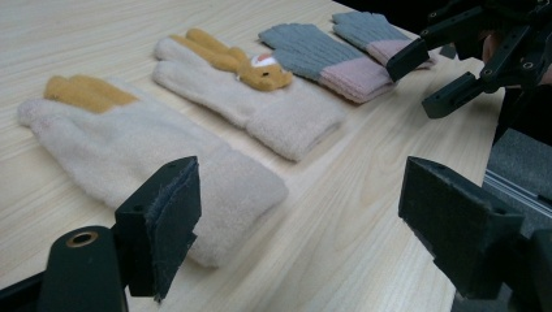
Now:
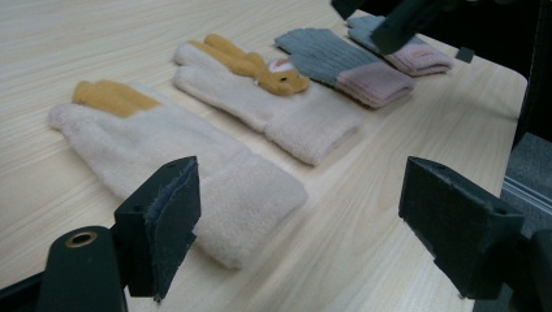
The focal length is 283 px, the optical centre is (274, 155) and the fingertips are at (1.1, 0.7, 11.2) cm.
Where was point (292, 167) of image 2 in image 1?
[273, 163]
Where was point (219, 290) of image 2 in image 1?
[195, 290]
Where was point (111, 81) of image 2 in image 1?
[86, 76]
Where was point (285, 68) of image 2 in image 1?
[267, 63]
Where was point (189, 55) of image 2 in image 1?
[169, 49]
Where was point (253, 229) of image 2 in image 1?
[229, 226]
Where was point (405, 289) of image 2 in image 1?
[386, 284]
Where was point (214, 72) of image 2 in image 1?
[195, 67]
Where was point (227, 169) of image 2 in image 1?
[205, 165]
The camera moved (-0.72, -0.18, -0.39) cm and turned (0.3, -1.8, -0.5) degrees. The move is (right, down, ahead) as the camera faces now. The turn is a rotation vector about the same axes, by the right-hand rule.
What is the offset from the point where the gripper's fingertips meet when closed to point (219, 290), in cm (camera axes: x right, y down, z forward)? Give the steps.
In image 1: (195, 290)
Lens distortion: small
Corrected for the turn = (195, 290) rotated by (-0.3, 1.8, 0.5) degrees = (203, 290)
Parallax in x = 203 - 219 = -16 px
Pixels from centre = 203 - 274 = -71 px
Depth = (focal length · move right - pixels from centre · move ahead) / parallax = (283 · (-0.72) - (-71) · (-0.39)) / (-16) = (-203.76 - 27.69) / (-16) = -231.45 / (-16) = 14.5 cm
Right of the camera = (x - centre x) · depth / focal length = (219 - 274) · 14.5 / 283 = -2.8 cm
Down from the camera = (y - centre y) · depth / focal length = (290 - 155) · 14.5 / 283 = 6.9 cm
From the fingertips = (right, down, depth) - fingertips = (-2.8, 6.9, 14.5) - (1.1, 0.7, 11.2) = (-3.9, 6.2, 3.3) cm
Is that point where the fingertips would close? no
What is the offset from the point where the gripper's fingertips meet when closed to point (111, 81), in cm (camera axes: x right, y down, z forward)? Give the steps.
In image 1: (86, 76)
Lens distortion: small
Corrected for the turn = (86, 76) rotated by (-0.3, 1.8, 0.5) degrees = (99, 78)
Parallax in x = 99 - 111 = -12 px
Pixels from centre = 99 - 274 = -175 px
Depth = (focal length · move right - pixels from centre · move ahead) / parallax = (283 · (-0.72) - (-175) · (-0.39)) / (-12) = (-203.76 - 68.25) / (-12) = -272.01 / (-12) = 22.7 cm
Right of the camera = (x - centre x) · depth / focal length = (111 - 274) · 22.7 / 283 = -13.1 cm
Down from the camera = (y - centre y) · depth / focal length = (81 - 155) · 22.7 / 283 = -5.9 cm
From the fingertips = (right, down, depth) - fingertips = (-13.1, -5.9, 22.7) - (1.1, 0.7, 11.2) = (-14.2, -6.6, 11.5) cm
Is that point where the fingertips would close? no
